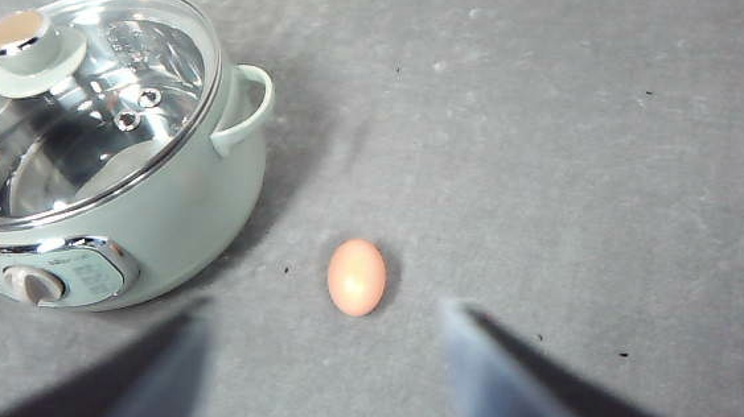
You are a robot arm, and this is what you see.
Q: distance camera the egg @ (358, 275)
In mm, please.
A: About 418 millimetres.
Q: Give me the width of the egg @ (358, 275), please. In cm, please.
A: That'd be about 4.4 centimetres.
